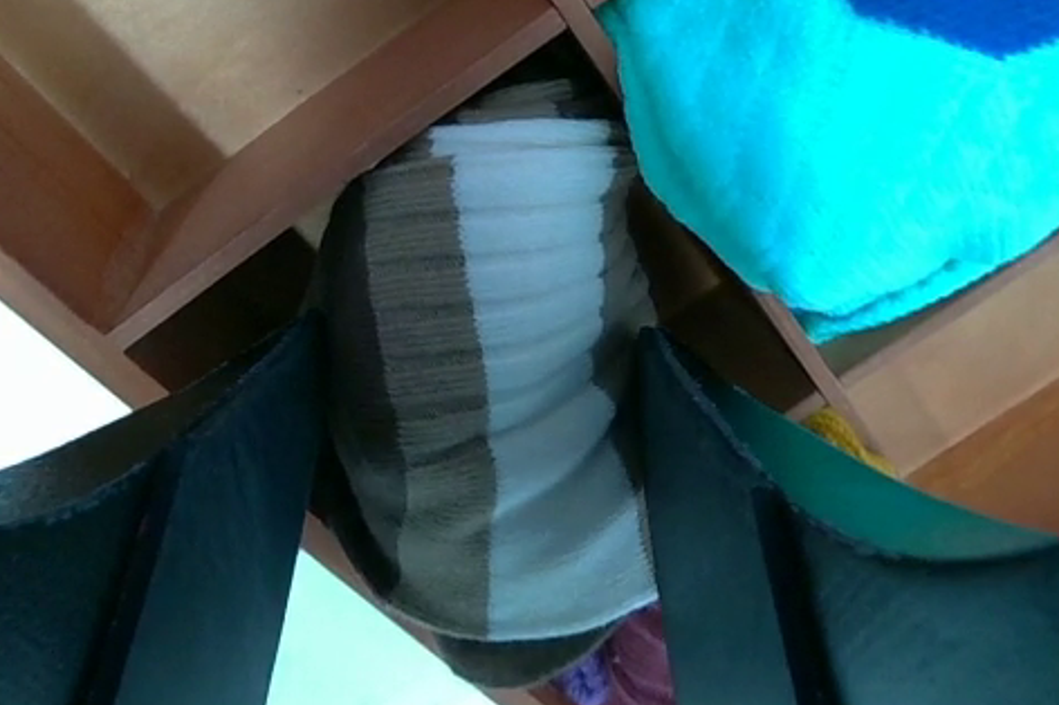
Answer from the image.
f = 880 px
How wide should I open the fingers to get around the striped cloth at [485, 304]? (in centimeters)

Somewhere near 4.5 centimeters.

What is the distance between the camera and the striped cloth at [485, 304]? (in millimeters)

That's 125 millimeters.

